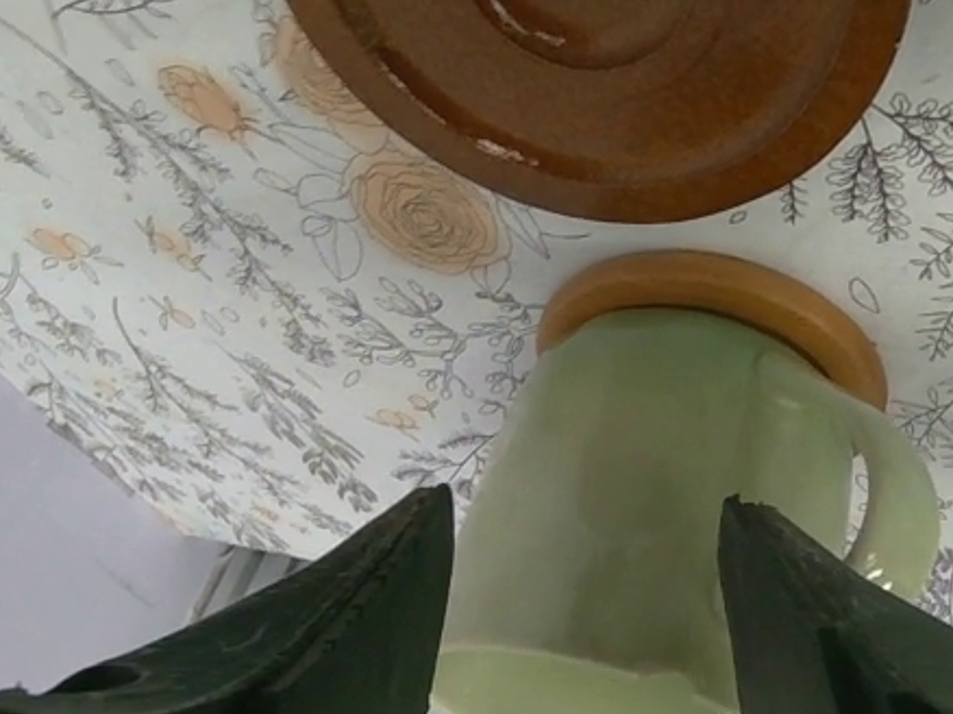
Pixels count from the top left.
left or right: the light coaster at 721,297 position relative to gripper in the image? right
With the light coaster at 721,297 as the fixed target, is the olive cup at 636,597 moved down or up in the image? up
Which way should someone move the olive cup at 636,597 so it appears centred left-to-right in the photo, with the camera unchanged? left
